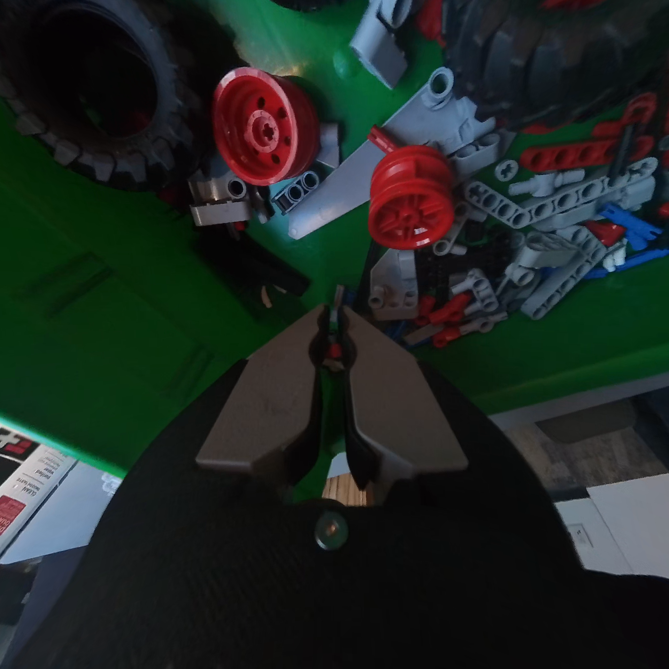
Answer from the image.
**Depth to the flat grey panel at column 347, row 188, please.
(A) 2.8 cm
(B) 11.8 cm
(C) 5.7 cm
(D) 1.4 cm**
B

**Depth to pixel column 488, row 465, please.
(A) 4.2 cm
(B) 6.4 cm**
B

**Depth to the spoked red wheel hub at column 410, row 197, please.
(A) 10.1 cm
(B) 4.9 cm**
A

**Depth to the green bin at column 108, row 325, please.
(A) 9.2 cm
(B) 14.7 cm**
A

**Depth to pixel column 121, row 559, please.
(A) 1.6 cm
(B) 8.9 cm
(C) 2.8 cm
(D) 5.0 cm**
D

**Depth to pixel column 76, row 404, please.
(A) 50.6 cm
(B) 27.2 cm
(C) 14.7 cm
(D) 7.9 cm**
D

